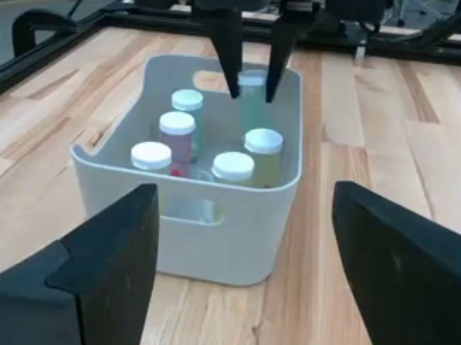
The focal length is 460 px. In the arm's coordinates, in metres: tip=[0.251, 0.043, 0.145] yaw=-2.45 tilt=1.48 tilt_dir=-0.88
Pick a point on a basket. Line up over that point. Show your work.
Basket: at (210, 244)
Spot straight below the gripper: below the image
Gap right in the image ≈ -0.002 m
Gap up in the image ≈ 0.135 m
Image right, in the arm's axes = (cos(yaw), sin(yaw)) = (cos(-2.45), sin(-2.45)) = (-0.770, -0.638)
Image up, in the arm's axes = (-sin(yaw), cos(yaw)) = (0.638, -0.770)
Move = gap right × image right + gap up × image up = -0.002 × (-0.770, -0.638) + 0.135 × (0.638, -0.770) = (0.088, -0.103) m
Target = tip + move = (0.251, 0.043) + (0.088, -0.103) = (0.339, -0.060) m
Length of the move = √(0.088² + (-0.103)²) = 0.135 m
Lined up before the move (within 0.02 m)? 0.135 ≥ 0.02, so no
